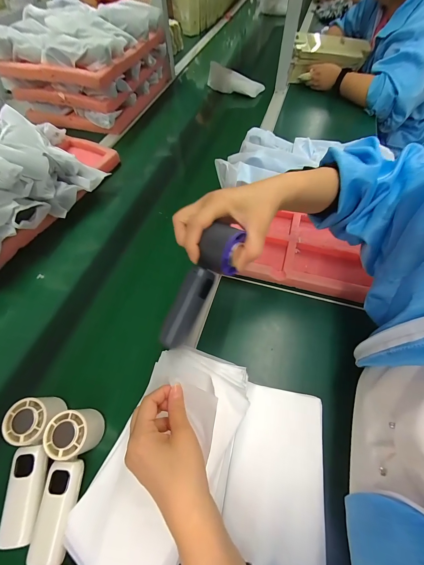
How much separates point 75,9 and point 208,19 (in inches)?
34.38

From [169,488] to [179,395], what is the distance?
86 mm

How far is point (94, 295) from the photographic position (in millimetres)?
535

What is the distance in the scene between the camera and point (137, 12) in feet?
2.41

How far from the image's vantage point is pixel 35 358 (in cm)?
48.9

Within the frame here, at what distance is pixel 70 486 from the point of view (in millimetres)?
307

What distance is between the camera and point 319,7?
1.61m

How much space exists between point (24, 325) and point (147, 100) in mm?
782

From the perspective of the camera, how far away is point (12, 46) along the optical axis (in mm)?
675

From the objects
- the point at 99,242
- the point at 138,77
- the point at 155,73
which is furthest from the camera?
the point at 155,73

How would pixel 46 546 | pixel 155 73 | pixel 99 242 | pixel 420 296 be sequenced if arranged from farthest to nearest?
pixel 155 73
pixel 99 242
pixel 46 546
pixel 420 296

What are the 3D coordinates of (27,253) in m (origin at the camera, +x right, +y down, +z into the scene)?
(-0.406, -0.064, 0.558)

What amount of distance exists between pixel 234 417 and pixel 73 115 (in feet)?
3.13

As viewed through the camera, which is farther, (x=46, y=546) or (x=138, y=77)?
(x=138, y=77)

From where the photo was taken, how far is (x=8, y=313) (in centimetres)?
55.3

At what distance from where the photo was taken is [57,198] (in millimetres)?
548

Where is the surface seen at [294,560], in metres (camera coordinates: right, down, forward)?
(0.091, 0.308, 0.280)

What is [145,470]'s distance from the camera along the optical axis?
0.23 meters

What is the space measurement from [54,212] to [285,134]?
0.81 meters

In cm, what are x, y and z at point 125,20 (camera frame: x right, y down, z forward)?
(-25.4, -76.9, 74.4)

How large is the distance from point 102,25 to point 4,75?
311mm

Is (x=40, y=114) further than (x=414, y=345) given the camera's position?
Yes
